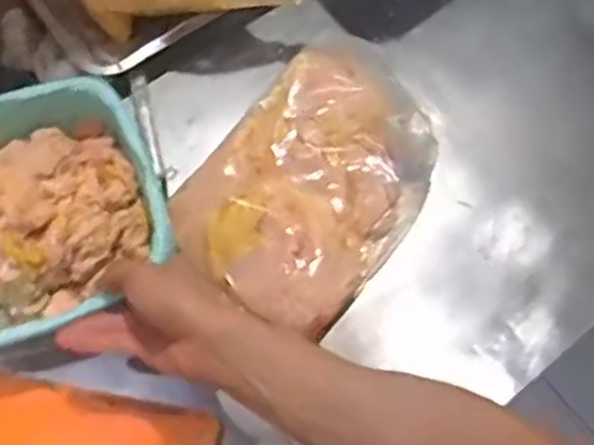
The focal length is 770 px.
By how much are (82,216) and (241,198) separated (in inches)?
5.50

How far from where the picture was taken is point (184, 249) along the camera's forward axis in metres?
0.685

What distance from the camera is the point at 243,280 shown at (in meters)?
0.673

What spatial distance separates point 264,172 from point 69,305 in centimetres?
20.3

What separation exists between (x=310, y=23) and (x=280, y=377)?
0.411 m

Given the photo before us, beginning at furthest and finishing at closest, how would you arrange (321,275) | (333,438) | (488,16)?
1. (488,16)
2. (321,275)
3. (333,438)

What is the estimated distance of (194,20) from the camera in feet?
2.535

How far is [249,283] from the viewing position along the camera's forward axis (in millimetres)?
673

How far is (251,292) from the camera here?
2.208 feet

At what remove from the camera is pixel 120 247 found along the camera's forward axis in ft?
2.188

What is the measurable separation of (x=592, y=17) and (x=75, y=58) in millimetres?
545

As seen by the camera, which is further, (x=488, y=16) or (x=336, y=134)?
(x=488, y=16)

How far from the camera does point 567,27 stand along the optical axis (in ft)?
2.764

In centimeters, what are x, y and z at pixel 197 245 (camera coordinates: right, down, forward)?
(-8.7, 2.0, 68.5)

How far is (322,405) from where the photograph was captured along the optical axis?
1.681 ft

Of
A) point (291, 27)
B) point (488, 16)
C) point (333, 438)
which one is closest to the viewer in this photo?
point (333, 438)

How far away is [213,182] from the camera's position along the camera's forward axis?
70.0 centimetres

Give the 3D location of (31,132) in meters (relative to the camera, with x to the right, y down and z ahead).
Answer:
(-0.232, -0.079, 0.678)

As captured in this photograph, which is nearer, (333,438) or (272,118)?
(333,438)

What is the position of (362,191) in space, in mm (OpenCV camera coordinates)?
(60, -29, 704)

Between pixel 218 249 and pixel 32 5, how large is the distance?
0.306 metres

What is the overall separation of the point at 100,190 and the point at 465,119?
466 mm

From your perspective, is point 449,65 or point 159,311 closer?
point 159,311
